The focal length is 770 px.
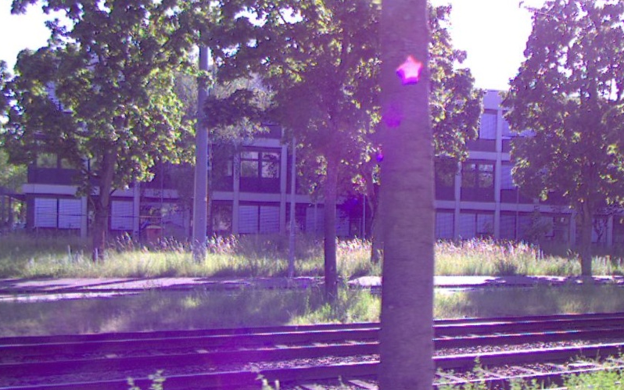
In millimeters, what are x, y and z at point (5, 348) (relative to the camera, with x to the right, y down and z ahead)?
(-4159, 2015, 10433)

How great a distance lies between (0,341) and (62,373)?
2.24 meters

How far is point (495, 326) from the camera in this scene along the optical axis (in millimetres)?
14619

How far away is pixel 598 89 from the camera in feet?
134

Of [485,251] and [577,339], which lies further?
[485,251]

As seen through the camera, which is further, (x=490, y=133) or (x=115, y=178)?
(x=490, y=133)

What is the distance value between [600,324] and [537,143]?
25.6m

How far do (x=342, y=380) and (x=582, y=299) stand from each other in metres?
10.8

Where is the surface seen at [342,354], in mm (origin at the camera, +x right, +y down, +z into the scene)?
(410, 2068, 10274)

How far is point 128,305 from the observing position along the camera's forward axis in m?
13.9

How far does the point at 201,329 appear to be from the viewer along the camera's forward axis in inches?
469

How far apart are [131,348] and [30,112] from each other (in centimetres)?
1603

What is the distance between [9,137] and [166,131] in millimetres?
5547

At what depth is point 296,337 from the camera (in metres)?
12.6

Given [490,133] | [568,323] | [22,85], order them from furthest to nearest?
[490,133] → [22,85] → [568,323]

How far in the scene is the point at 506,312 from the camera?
52.9 feet

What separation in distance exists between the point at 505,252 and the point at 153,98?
20.4m

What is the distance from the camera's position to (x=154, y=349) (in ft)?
32.9

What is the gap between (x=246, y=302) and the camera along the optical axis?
48.2 feet

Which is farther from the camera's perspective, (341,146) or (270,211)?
(270,211)

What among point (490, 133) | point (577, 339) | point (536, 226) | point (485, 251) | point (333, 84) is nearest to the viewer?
point (577, 339)

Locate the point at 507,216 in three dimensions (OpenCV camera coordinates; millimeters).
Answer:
(16233, 1738, 63654)

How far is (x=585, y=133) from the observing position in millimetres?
39798
